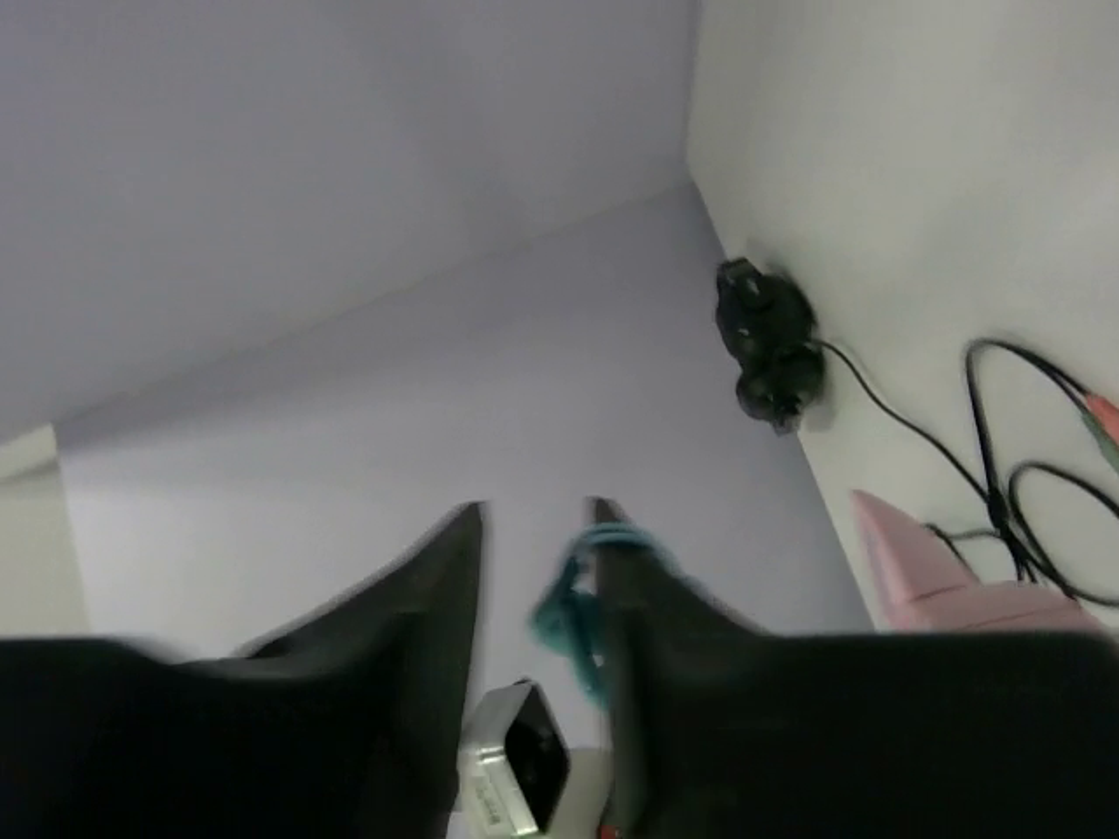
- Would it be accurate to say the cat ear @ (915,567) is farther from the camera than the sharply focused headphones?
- No.
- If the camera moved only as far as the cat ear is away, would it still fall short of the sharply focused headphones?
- Yes.
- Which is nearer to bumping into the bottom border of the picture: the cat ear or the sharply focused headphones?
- The cat ear.
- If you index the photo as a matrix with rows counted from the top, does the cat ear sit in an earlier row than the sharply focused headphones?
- No.
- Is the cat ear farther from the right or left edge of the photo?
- Left.
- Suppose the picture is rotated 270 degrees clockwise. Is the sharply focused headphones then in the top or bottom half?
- Top.
